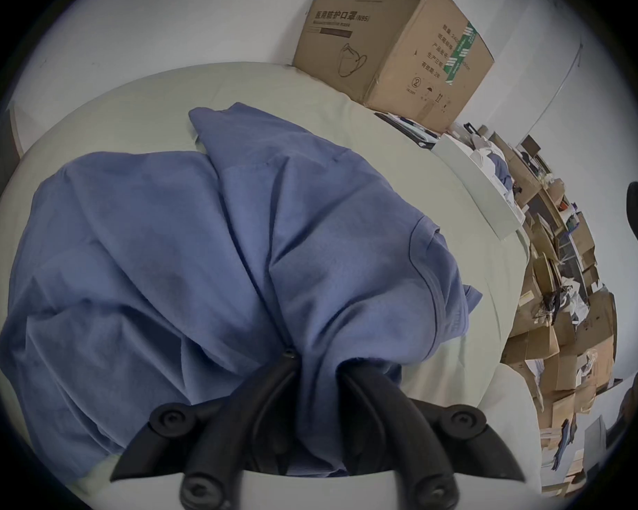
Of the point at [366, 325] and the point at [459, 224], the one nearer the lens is the point at [366, 325].
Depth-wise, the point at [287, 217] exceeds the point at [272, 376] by 2.9 inches.
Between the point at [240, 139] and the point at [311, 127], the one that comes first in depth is the point at [240, 139].
